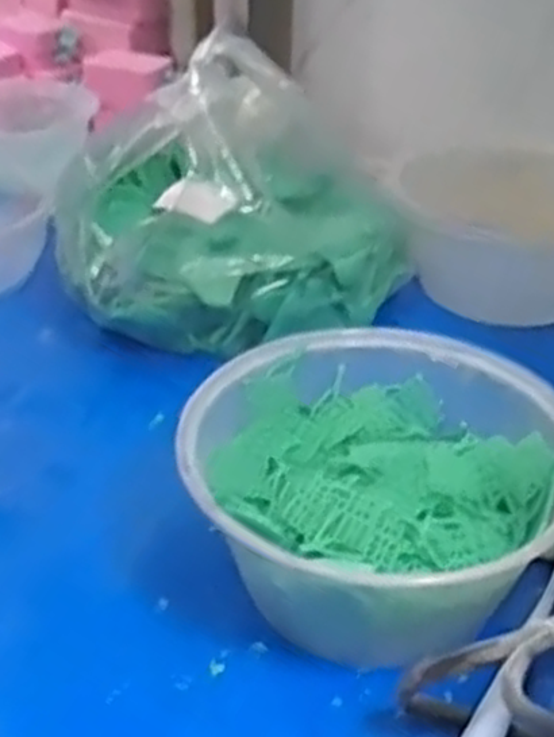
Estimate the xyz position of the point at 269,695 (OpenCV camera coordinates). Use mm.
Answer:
(-3, 130, 390)

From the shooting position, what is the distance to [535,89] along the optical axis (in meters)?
0.818

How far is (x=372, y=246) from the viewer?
0.598 meters

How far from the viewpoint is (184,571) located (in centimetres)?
44.5

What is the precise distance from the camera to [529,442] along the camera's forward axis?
42.4 cm

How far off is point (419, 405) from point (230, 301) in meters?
0.139

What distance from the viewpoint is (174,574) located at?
0.444m

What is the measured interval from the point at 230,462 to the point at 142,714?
0.354 ft

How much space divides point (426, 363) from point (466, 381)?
2.2cm

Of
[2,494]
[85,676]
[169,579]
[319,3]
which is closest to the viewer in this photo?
[85,676]

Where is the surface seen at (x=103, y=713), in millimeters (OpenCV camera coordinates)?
(-67, 134, 384)

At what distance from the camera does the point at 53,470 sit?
510mm

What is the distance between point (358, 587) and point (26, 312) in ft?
1.157

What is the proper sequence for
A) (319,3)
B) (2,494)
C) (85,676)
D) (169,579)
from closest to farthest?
1. (85,676)
2. (169,579)
3. (2,494)
4. (319,3)

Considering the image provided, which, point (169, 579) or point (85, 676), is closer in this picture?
point (85, 676)

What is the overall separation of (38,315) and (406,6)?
43.3 cm

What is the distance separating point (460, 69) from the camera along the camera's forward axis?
841mm

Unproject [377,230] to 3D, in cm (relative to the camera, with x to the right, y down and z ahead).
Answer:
(6.4, -8.7, 61.6)

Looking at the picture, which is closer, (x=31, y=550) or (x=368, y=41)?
(x=31, y=550)

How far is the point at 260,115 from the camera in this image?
56.5 centimetres

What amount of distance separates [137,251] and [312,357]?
12.9cm

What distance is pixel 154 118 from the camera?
53.4cm

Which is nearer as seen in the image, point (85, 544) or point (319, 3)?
point (85, 544)
